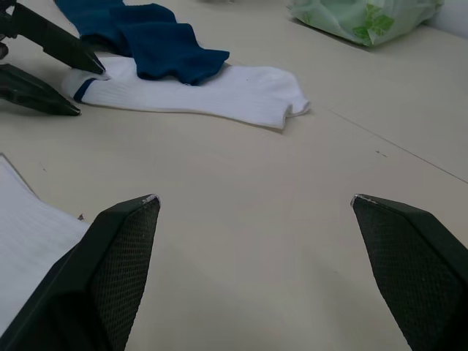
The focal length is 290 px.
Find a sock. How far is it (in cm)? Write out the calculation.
Position in the image: (256, 95)
Edges: (70, 71), (309, 102)
Apparent size = √((309 - 70)² + (102 - 71)²) = 241 px
Actual size ≈ 21.1 cm
Depth = focal length · actual size / apparent size = 290 · 21.1 / 241 = 25.4 cm
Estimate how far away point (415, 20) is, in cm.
41.5
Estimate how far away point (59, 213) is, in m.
0.157
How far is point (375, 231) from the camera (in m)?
0.087
